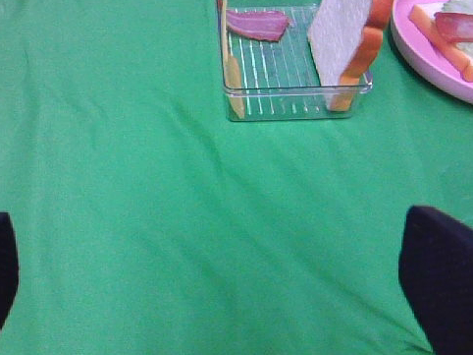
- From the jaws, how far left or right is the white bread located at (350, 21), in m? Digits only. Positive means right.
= 0.128
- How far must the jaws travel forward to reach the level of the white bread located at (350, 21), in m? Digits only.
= 0.318
